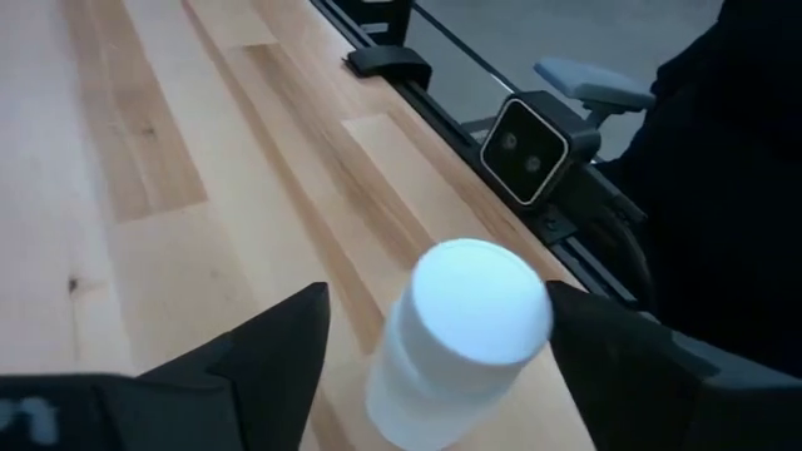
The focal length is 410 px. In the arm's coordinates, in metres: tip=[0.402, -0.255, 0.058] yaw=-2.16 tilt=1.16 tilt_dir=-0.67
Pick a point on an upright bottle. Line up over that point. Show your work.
Upright bottle: pixel (463, 338)
Spot straight below the gripper: (441, 300)
Gap right in the picture ≈ 0.001 m
Gap up in the picture ≈ -0.017 m
Picture right, in the arm's axes = (cos(yaw), sin(yaw)) = (cos(-2.16), sin(-2.16)) = (-0.556, -0.831)
Picture up, in the arm's axes = (-sin(yaw), cos(yaw)) = (0.831, -0.556)
Move = gap right × picture right + gap up × picture up = 0.001 × (-0.556, -0.831) + (-0.017) × (0.831, -0.556) = (-0.015, 0.009) m
New position = tip + move = (0.402, -0.255) + (-0.015, 0.009) = (0.387, -0.246) m
Distance to move = √((-0.015)² + 0.009²) = 0.017 m
Already lined up (within 0.02 m)? 0.017 < 0.02, so yes
